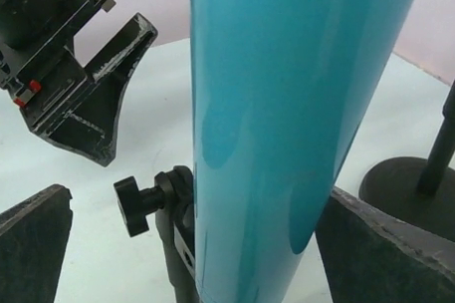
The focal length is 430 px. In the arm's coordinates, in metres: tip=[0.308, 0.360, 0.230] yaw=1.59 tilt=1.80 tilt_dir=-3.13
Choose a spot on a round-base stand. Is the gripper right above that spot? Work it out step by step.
Round-base stand: pixel (450, 213)
Going straight down, the gripper lands at: (193, 244)
Offset right in the image ~ 0.224 m
Offset up in the image ~ 0.155 m
Image right, in the arm's axes = (cos(yaw), sin(yaw)) = (cos(1.59), sin(1.59)) = (-0.019, 1.000)
Image up, in the arm's axes = (-sin(yaw), cos(yaw)) = (-1.000, -0.019)
Move = offset right * image right + offset up * image up = 0.224 * (-0.019, 1.000) + 0.155 * (-1.000, -0.019) = (-0.159, 0.221) m
New position = tip + move = (0.308, 0.360) + (-0.159, 0.221) = (0.149, 0.581) m
Distance to move = sqrt((-0.159)**2 + 0.221**2) = 0.272 m
Lined up (within 0.02 m)? 0.272 >= 0.02, so no
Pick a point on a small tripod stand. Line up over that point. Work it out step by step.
Small tripod stand: pixel (165, 200)
Going straight down, the gripper lands at: (193, 244)
Offset right in the image ~ -0.012 m
Offset up in the image ~ 0.020 m
Image right, in the arm's axes = (cos(yaw), sin(yaw)) = (cos(1.59), sin(1.59)) = (-0.019, 1.000)
Image up, in the arm's axes = (-sin(yaw), cos(yaw)) = (-1.000, -0.019)
Move = offset right * image right + offset up * image up = -0.012 * (-0.019, 1.000) + 0.020 * (-1.000, -0.019) = (-0.020, -0.012) m
New position = tip + move = (0.308, 0.360) + (-0.020, -0.012) = (0.288, 0.348) m
Distance to move = sqrt((-0.020)**2 + (-0.012)**2) = 0.023 m
Lined up before the move (within 0.02 m)? 0.023 >= 0.02, so no
